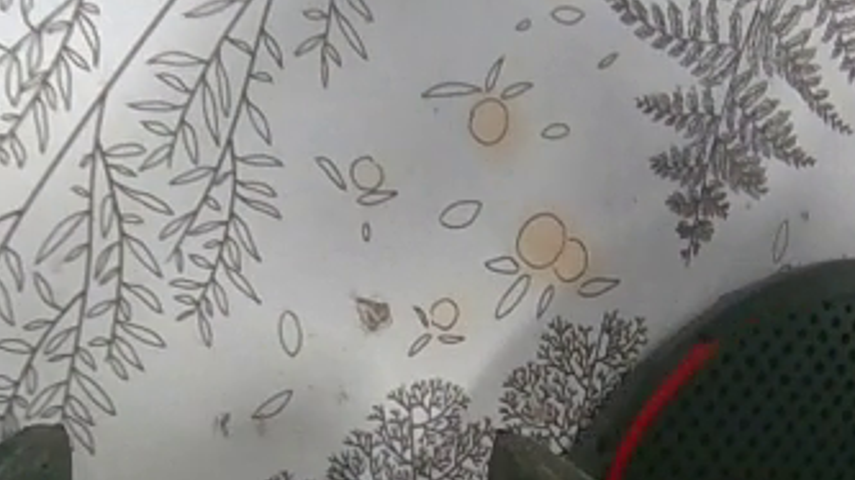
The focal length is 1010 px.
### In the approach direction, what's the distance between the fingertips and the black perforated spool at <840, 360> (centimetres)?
About 4.7 centimetres.

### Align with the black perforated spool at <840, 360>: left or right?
Right.

